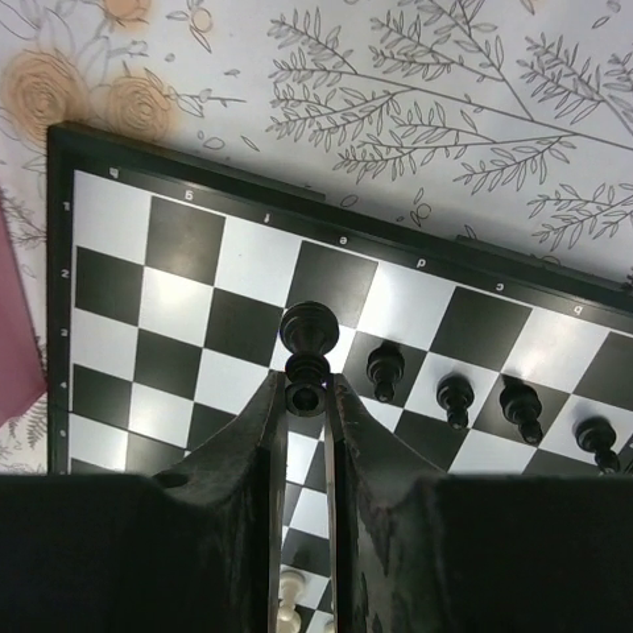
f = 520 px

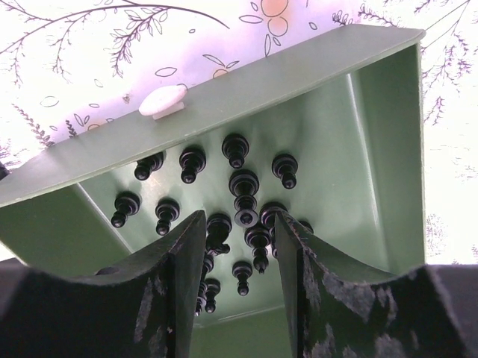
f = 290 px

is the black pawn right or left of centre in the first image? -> Right
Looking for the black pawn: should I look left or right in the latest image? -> Left
